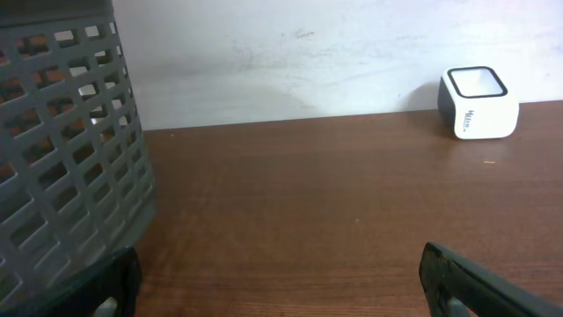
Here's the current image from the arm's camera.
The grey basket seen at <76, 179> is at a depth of 25 centimetres.
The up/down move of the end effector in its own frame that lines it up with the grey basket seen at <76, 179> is 5 centimetres down.
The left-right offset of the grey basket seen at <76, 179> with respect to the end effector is 18 centimetres left.
